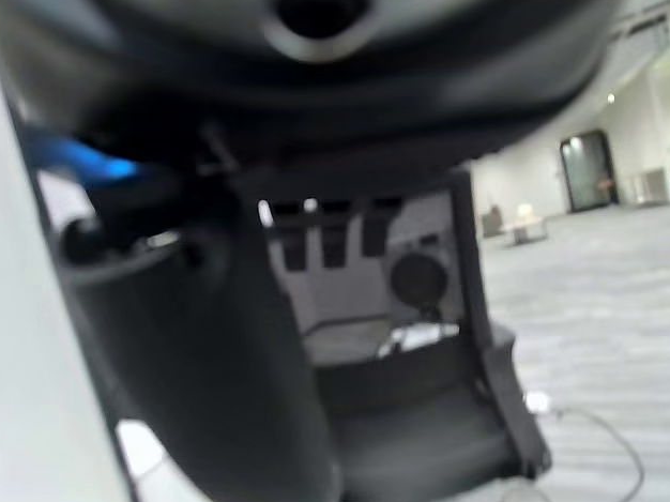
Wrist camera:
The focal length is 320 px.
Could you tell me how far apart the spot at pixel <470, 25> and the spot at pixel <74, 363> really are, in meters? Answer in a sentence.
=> Measured point to point, the spot at pixel <470, 25> and the spot at pixel <74, 363> are 0.322 metres apart.
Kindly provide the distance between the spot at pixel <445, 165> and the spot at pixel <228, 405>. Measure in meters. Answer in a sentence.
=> The 3D distance between the spot at pixel <445, 165> and the spot at pixel <228, 405> comes to 0.064 metres.
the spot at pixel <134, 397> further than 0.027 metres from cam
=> Yep.
